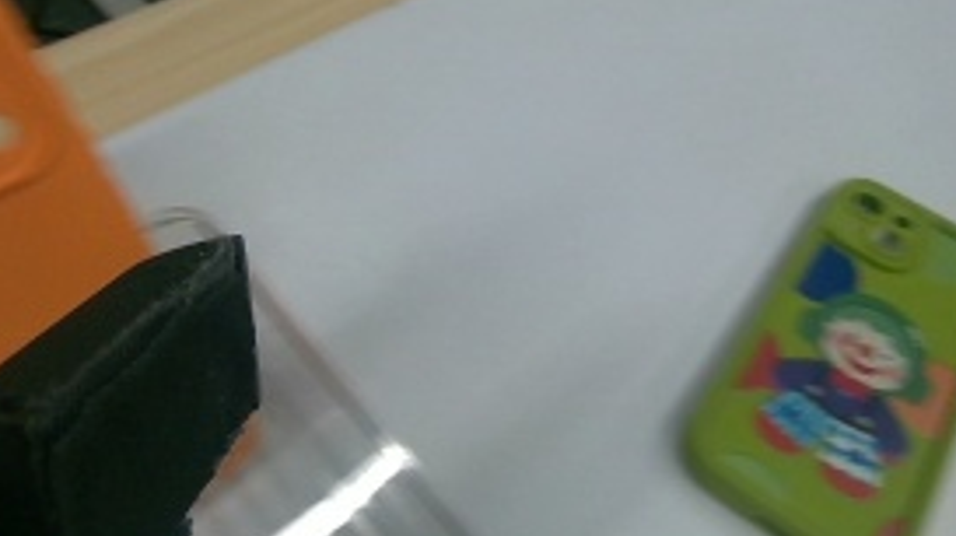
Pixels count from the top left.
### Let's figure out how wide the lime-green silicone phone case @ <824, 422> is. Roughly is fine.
3 in.

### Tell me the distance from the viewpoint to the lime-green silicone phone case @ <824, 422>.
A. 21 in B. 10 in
B

